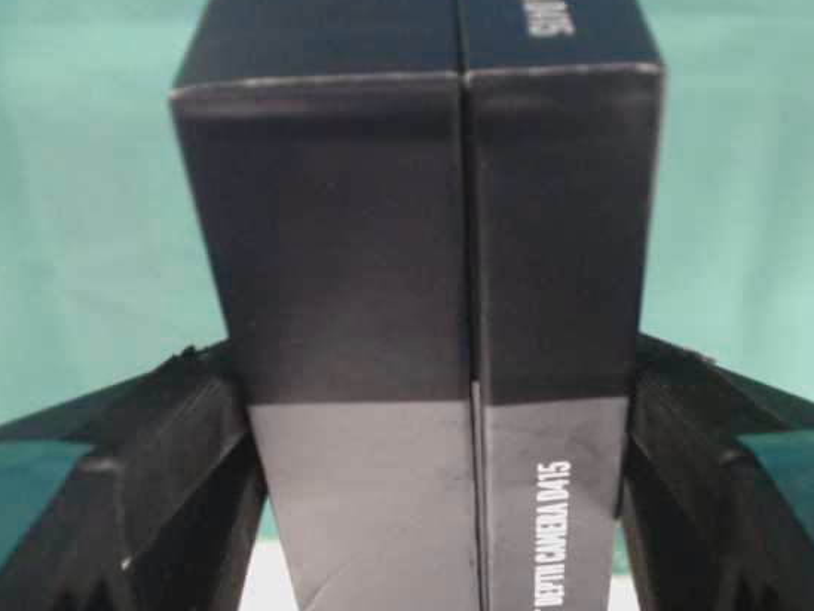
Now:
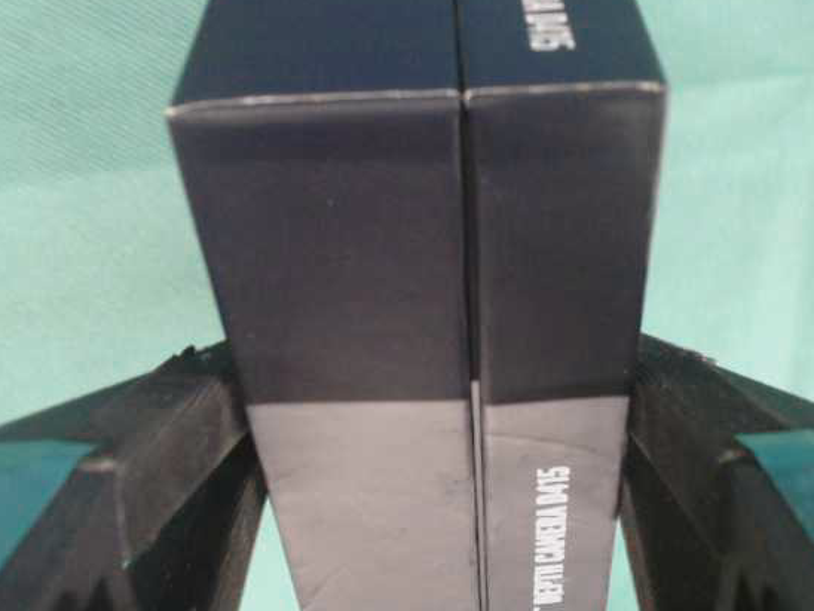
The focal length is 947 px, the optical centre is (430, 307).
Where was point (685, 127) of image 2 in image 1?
[680, 55]
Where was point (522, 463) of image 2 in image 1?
moved
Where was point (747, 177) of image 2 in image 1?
[725, 104]
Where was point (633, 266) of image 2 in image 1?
moved
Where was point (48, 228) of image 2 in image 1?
hidden
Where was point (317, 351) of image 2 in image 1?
moved
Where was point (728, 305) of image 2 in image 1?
[701, 210]
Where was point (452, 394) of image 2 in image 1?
moved
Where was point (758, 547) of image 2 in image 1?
on the gripper
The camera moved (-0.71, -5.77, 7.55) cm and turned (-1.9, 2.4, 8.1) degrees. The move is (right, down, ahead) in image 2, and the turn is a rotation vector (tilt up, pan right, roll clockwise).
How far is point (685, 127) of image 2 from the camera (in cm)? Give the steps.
In image 1: (680, 55)
Lens distortion: small
With the camera's turn undone = (680, 55) rotated by (1.9, -2.4, -8.1) degrees = (600, -6)
Parallax in y = -6 - 127 = -133 px
Pixels from centre = -6 - 307 = -313 px
Depth = (focal length * move down - pixels from centre * move ahead) / parallax = (947 * (-5.77) - (-313) * 7.55) / (-133) = (-5464.19 - (-2363.15)) / (-133) = -3101.04 / (-133) = 23.3 cm
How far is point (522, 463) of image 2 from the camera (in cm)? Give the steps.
In image 1: it moved, so can't triangulate
Estimated depth: about 13.2 cm
